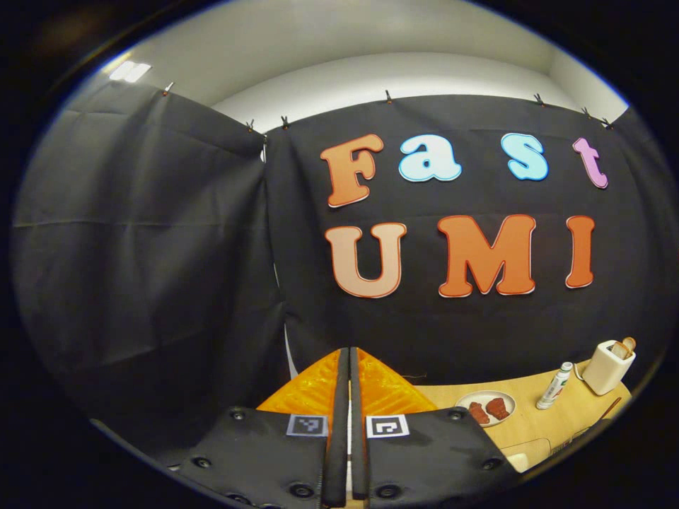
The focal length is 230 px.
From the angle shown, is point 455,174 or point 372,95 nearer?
point 455,174

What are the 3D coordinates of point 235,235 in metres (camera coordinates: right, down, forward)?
(-0.435, -0.092, 0.868)

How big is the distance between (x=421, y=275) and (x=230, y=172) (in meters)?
0.948

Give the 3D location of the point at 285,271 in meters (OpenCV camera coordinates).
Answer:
(-0.263, 0.091, 1.071)

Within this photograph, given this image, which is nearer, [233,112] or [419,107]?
[419,107]

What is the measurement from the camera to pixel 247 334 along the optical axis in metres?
0.832

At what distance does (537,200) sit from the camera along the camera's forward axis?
559 millimetres

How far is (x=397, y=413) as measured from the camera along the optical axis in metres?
0.069

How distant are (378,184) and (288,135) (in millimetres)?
663

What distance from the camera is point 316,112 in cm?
109.6

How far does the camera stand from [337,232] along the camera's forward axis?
0.928 metres

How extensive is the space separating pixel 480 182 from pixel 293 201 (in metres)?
0.827

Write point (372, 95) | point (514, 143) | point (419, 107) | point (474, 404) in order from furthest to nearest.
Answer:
1. point (372, 95)
2. point (419, 107)
3. point (514, 143)
4. point (474, 404)

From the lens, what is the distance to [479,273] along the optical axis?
0.671 m

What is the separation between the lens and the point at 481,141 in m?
0.644

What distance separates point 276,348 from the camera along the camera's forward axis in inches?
38.30

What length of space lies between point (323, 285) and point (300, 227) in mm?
324
